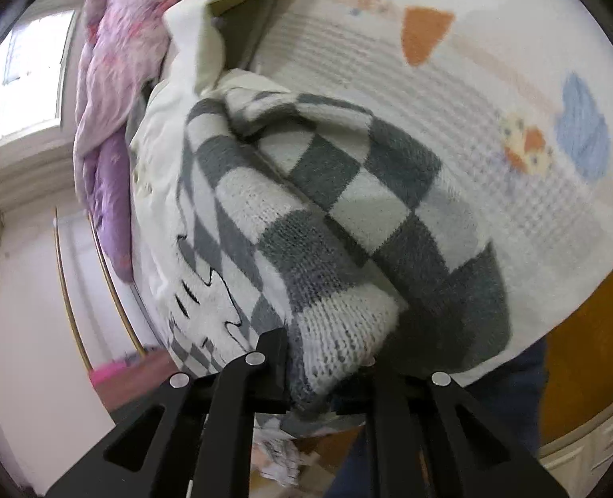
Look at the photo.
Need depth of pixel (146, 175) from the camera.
About 414 millimeters.
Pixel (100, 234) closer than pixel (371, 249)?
No
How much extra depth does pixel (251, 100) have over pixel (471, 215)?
About 42 millimeters.
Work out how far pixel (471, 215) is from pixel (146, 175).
Just about 533 millimeters.
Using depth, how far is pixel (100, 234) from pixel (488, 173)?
Best guess: 1343 millimeters.
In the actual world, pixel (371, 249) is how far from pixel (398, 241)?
Roughly 18 millimeters in a straight line.
